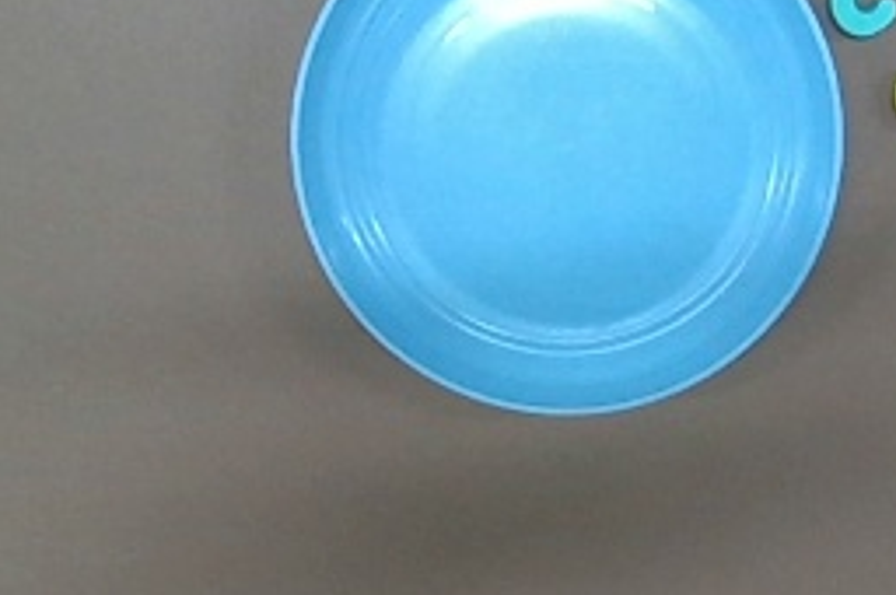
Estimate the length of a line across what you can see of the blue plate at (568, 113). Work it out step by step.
Real size ≈ 19.7 cm
Edges: (292, 138), (841, 138)
Apparent size = 841 − 292 = 549 px
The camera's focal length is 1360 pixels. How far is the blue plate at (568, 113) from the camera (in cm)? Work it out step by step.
Distance = focal length × real size ÷ apparent size = 1360 × 19.7 ÷ 549 = 48.8 cm
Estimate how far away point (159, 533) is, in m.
0.54
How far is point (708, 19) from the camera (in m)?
0.49
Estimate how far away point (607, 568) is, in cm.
55.1
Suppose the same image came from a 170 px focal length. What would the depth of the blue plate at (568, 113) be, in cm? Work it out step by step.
Distance = focal length × real size ÷ apparent size = 170 × 19.7 ÷ 549 = 6.1 cm
